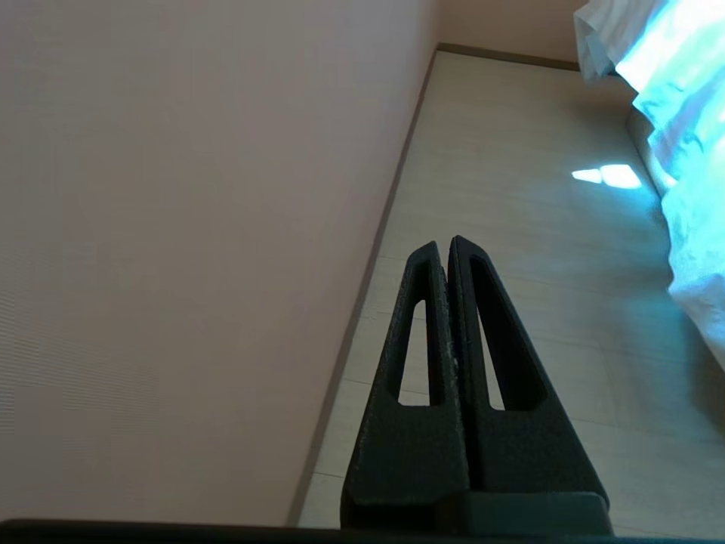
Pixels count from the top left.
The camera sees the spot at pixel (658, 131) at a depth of 104cm.
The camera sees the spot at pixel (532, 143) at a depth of 184cm.
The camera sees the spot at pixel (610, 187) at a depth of 163cm.
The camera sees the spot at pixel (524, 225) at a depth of 143cm.
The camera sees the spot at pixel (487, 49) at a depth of 261cm.
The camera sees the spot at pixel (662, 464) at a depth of 87cm.
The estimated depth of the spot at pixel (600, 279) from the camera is 126cm.
